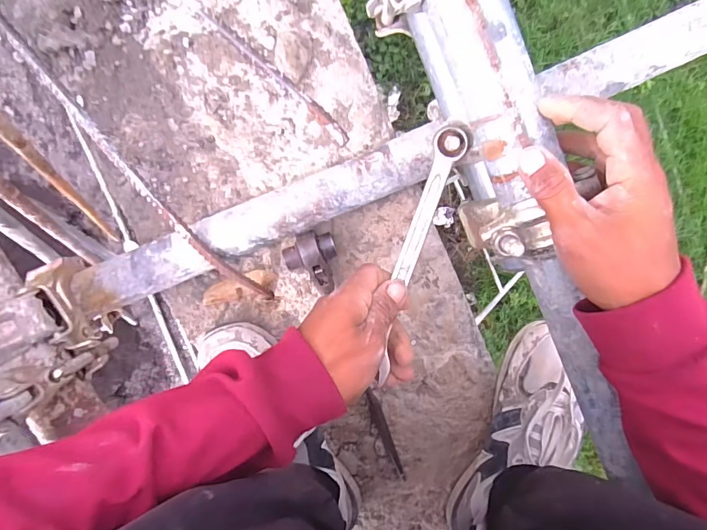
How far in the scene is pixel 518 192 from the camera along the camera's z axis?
253 mm

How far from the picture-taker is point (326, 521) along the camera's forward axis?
33.9cm

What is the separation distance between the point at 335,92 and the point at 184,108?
0.495 ft

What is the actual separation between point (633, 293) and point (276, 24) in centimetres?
38.6

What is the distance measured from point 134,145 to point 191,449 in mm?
329

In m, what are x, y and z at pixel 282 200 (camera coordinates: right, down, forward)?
(-0.064, -0.061, 0.398)

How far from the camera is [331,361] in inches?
10.09

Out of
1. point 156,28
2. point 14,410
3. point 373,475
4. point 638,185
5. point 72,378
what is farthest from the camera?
point 373,475

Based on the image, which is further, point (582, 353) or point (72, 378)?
point (72, 378)

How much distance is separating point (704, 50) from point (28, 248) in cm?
177.7

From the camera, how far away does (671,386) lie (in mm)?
213

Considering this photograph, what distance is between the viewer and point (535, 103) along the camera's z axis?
239 millimetres

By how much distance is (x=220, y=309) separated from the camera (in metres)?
0.468

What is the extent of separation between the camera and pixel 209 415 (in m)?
0.238

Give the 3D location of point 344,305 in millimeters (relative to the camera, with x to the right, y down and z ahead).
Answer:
(-4, 26, 272)

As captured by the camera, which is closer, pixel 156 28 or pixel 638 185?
pixel 638 185

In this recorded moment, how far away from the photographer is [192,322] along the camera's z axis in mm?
474

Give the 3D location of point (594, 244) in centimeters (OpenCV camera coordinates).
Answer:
(12.9, -1.1, 21.0)

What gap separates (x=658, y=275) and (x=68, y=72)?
0.537m

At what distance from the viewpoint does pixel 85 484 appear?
0.693 feet

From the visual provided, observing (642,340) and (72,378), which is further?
(72,378)

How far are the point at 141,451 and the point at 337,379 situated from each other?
105 mm

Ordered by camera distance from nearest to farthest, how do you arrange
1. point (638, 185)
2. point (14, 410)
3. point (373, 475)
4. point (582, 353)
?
point (638, 185) → point (582, 353) → point (14, 410) → point (373, 475)
